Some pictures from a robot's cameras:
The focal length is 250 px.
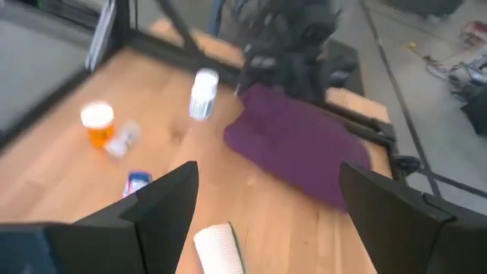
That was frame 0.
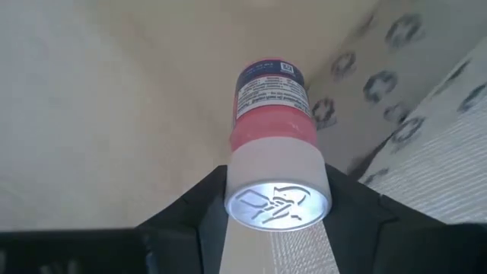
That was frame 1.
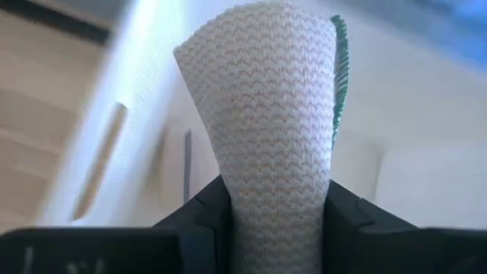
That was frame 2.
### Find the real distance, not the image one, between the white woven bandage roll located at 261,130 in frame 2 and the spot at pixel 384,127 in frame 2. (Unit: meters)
0.307 m.

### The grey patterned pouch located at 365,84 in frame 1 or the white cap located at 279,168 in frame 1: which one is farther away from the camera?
The grey patterned pouch.

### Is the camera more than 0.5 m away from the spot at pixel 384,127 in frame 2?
No.

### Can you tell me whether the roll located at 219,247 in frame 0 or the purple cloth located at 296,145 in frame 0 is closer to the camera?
The roll.

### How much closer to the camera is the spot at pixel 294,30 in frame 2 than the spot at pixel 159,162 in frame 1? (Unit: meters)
0.226 m.

